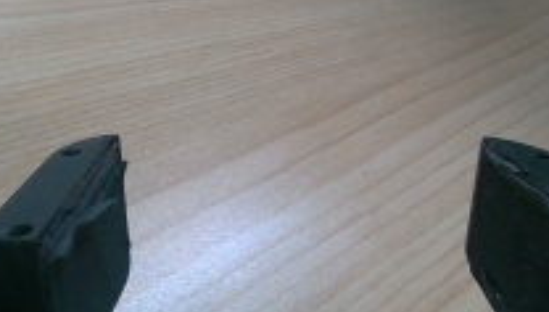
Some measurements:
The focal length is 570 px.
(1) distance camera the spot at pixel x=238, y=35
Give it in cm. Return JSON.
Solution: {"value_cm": 21.5}
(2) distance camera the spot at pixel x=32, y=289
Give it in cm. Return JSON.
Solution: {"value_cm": 7.0}
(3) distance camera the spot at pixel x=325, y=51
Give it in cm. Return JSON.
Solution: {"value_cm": 22.8}
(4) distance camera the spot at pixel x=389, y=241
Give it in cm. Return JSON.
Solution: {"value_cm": 18.0}
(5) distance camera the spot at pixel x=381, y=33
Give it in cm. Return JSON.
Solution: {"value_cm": 24.9}
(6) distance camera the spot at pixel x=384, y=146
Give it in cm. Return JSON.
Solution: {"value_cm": 20.6}
